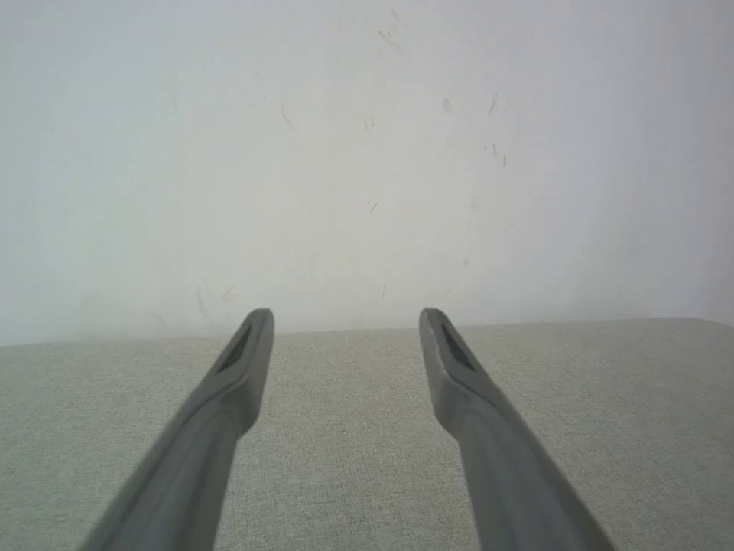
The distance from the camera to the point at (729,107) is 0.564 metres.
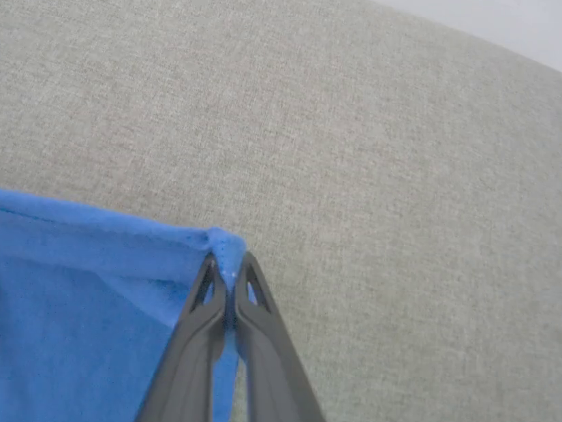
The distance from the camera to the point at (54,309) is 0.137 metres.
